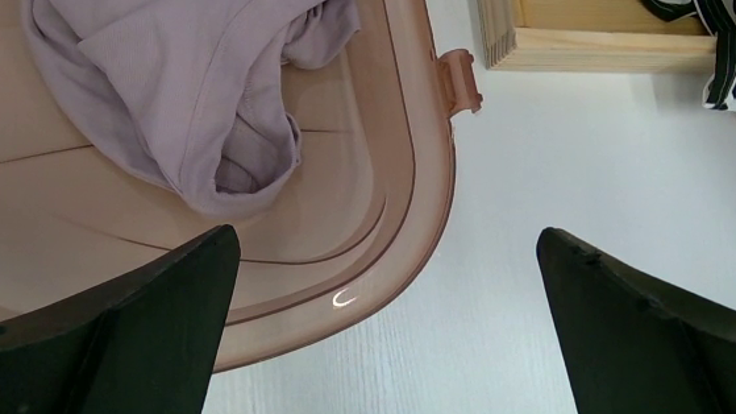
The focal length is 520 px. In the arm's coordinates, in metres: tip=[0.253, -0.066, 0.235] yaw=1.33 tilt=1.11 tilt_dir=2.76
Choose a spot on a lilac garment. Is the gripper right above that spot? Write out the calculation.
Lilac garment: at (173, 21)
Spot straight below the gripper: (310, 263)
Gap right in the image ≈ -0.090 m
Gap up in the image ≈ 0.136 m
Image right, in the arm's axes = (cos(yaw), sin(yaw)) = (cos(1.33), sin(1.33)) = (0.238, 0.971)
Image up, in the arm's axes = (-sin(yaw), cos(yaw)) = (-0.971, 0.238)
Move = gap right × image right + gap up × image up = -0.090 × (0.238, 0.971) + 0.136 × (-0.971, 0.238) = (-0.153, -0.055) m
New position = tip + move = (0.253, -0.066) + (-0.153, -0.055) = (0.100, -0.121) m
Distance to move = √((-0.153)² + (-0.055)²) = 0.163 m
Lined up (within 0.02 m)? 0.163 ≥ 0.02, so no
